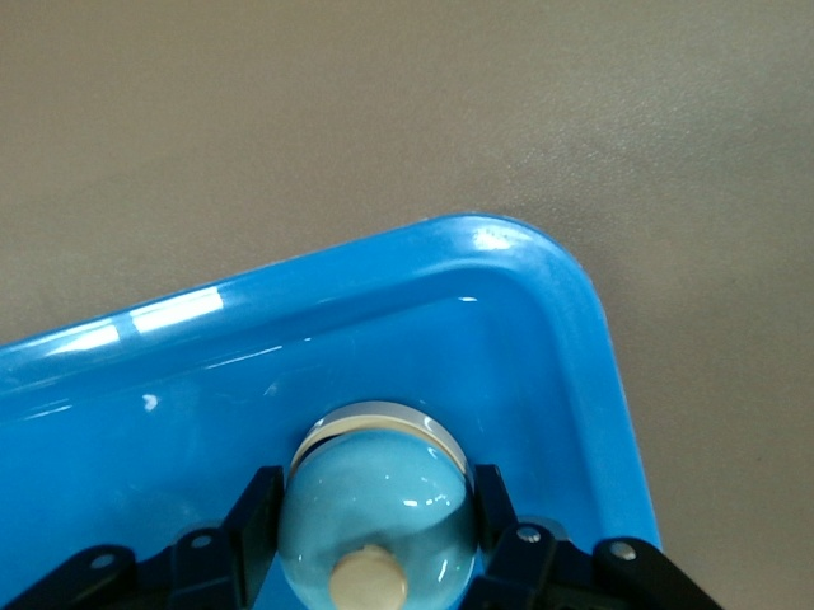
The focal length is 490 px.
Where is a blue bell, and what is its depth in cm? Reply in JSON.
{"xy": [377, 489], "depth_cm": 12.5}
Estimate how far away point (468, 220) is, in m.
0.124
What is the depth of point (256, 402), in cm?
16.1
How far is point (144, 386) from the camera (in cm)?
16.1
